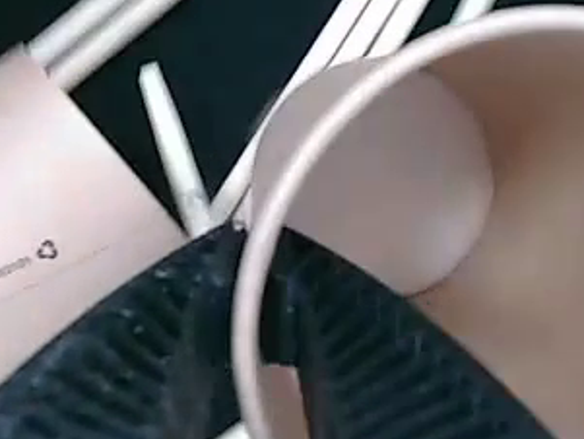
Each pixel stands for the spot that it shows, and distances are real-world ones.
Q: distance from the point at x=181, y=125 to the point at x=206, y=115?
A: 0.6 centimetres
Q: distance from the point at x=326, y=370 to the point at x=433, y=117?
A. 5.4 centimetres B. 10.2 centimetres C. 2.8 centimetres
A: B
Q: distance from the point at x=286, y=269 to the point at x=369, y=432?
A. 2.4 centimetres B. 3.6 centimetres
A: B
